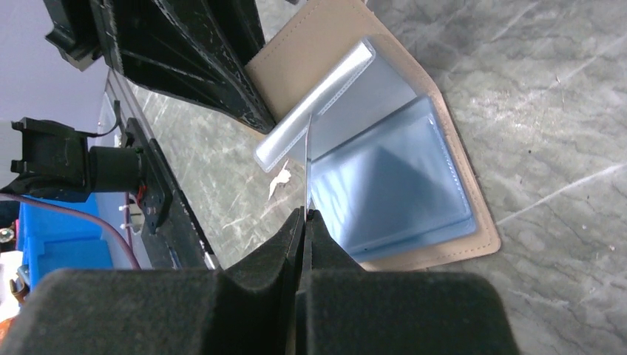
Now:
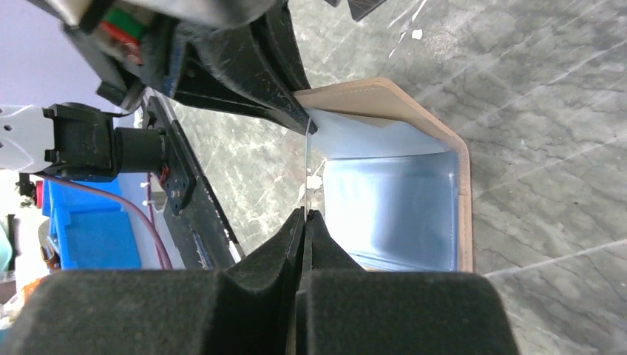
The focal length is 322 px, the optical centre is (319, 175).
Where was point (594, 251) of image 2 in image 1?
[552, 198]
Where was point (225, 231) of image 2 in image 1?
[201, 242]
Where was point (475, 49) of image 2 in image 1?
[423, 20]
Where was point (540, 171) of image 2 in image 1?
[493, 126]
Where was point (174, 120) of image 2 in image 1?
[152, 139]
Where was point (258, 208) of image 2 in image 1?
[231, 213]
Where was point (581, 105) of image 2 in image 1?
[522, 56]
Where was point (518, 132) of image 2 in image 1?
[469, 91]
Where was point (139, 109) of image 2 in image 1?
[116, 129]
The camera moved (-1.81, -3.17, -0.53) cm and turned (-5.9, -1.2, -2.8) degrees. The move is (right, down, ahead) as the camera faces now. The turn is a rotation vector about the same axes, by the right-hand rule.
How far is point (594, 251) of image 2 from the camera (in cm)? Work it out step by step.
Match in image 1: (552, 198)
Lens distortion: small
With the camera's turn undone = (552, 198) rotated by (5.9, 1.2, 2.8) degrees = (561, 177)
Parallax in y = 177 - 251 = -74 px
Pixels from centre = 177 - 175 = 2 px
Depth = (focal length × move down - pixels from centre × move ahead) / parallax = (322 × (-3.17) - 2 × (-0.53)) / (-74) = (-1020.74 - (-1.06)) / (-74) = -1019.68 / (-74) = 13.8 cm
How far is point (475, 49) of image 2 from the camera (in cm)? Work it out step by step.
Match in image 1: (423, 20)
Lens distortion: small
With the camera's turn undone = (423, 20) rotated by (5.9, 1.2, 2.8) degrees = (446, -19)
Parallax in y = -19 - 49 = -68 px
Pixels from centre = -19 - 175 = -194 px
Depth = (focal length × move down - pixels from centre × move ahead) / parallax = (322 × (-3.17) - (-194) × (-0.53)) / (-68) = (-1020.74 - 102.82) / (-68) = -1123.56 / (-68) = 16.5 cm
